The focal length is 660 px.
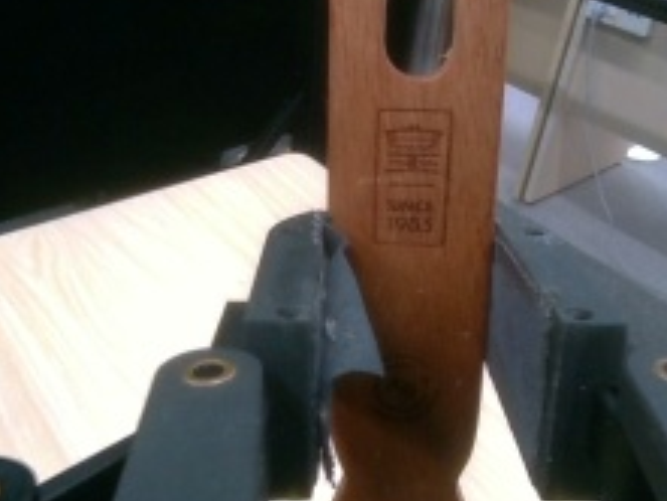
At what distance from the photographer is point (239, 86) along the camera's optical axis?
46.81 inches

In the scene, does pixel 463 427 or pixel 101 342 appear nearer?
pixel 463 427

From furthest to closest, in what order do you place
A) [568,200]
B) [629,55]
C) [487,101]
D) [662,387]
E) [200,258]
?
[568,200], [629,55], [200,258], [487,101], [662,387]

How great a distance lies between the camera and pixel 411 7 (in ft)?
0.30

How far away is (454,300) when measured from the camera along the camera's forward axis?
0.308 ft

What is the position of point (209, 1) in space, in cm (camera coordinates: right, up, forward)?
(-19.9, 40.2, 104.2)

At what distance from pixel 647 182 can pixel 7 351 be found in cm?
202.9

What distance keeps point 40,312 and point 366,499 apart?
542 millimetres

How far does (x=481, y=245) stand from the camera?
3.65 inches

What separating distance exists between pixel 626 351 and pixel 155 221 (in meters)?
0.66

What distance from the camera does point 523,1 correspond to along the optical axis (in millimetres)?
1689

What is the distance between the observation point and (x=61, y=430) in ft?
1.58

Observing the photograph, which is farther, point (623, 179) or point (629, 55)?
point (623, 179)

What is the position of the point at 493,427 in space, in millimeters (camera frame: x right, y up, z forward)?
(124, -136, 511)

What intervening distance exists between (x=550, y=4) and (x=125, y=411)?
1527mm

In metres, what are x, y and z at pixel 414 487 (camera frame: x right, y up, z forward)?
(0.012, -0.034, 0.097)

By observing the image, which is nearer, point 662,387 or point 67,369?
point 662,387

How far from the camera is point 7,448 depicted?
1.535 ft

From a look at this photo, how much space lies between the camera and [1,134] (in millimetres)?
922

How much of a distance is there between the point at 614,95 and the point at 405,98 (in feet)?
5.59

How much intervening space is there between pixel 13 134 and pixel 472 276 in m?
0.98

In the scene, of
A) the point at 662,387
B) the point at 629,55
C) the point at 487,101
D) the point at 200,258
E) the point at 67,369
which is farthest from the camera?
the point at 629,55

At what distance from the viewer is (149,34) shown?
3.279ft
